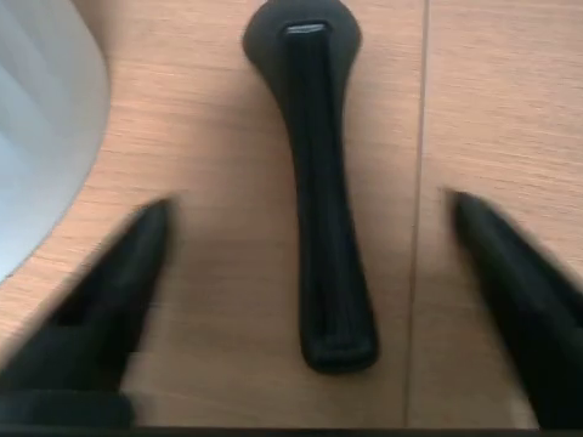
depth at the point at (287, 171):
146 mm
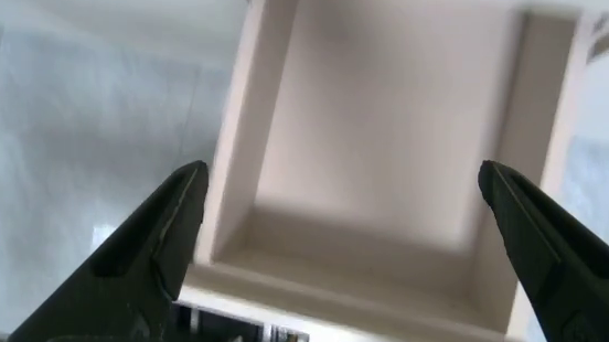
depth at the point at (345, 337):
330 mm
